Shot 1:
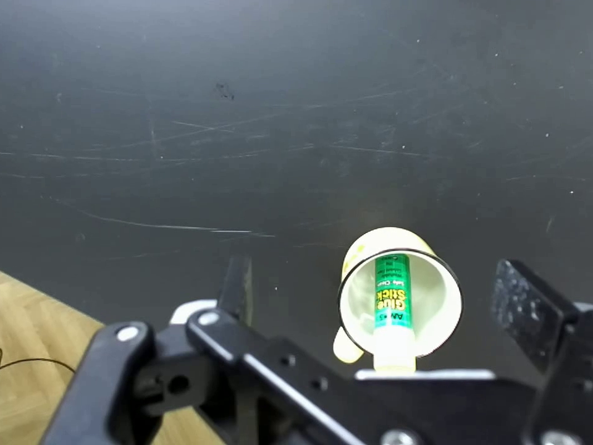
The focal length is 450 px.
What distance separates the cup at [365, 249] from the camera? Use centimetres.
37.0 cm
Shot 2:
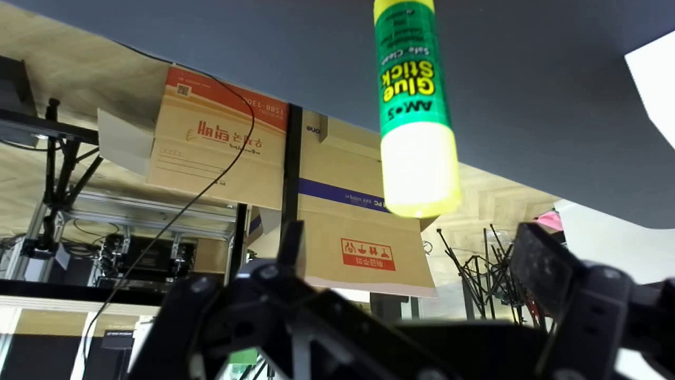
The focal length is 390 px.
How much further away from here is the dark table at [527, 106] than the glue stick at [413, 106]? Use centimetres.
12.6 cm
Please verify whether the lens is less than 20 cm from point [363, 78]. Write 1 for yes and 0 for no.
0
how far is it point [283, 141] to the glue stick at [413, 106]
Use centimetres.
123.2 cm
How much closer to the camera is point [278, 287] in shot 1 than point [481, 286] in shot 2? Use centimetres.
265.3 cm
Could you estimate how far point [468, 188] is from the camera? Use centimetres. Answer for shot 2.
223.8 cm
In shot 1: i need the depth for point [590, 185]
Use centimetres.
39.9 cm
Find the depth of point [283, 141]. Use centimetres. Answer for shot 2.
135.8 cm
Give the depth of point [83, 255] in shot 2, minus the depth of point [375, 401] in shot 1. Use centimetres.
308.0 cm
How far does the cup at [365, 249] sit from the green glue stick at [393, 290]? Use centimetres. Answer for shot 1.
3.9 cm
